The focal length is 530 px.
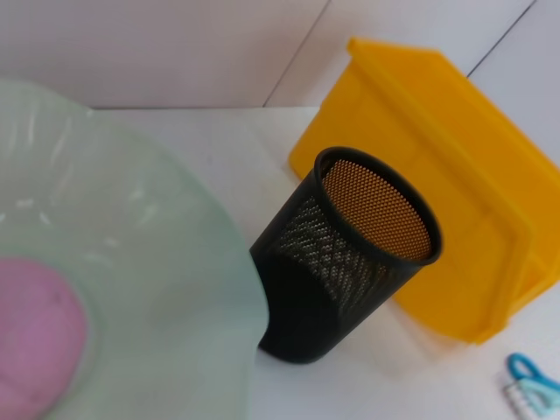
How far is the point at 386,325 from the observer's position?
15.25 inches

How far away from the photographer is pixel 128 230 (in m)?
0.290

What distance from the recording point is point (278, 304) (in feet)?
0.951

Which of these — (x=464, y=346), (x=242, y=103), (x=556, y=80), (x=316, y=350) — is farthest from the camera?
(x=556, y=80)

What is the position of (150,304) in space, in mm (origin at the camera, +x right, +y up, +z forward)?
(-63, -47, 276)

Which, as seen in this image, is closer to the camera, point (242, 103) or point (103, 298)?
point (103, 298)

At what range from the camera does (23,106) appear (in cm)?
26.3

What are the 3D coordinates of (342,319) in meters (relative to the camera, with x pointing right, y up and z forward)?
(0.037, -0.058, 0.289)

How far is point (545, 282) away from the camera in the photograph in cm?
43.0

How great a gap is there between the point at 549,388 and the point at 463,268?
0.156 m

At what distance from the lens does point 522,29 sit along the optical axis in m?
0.725

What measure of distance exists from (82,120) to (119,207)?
0.162ft

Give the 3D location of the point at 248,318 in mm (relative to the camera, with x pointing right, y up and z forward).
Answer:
(-12, -50, 250)

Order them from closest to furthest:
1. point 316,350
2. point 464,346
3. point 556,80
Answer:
point 316,350 < point 464,346 < point 556,80

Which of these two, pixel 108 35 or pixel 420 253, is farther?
pixel 108 35

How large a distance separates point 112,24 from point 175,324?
7.51 inches

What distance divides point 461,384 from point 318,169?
218 mm

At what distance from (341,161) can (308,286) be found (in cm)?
7.8

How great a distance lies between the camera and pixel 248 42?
42.4 centimetres

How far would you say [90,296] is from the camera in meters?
0.273

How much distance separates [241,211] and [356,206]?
9.4 centimetres

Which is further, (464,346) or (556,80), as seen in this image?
(556,80)

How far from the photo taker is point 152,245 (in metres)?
0.287
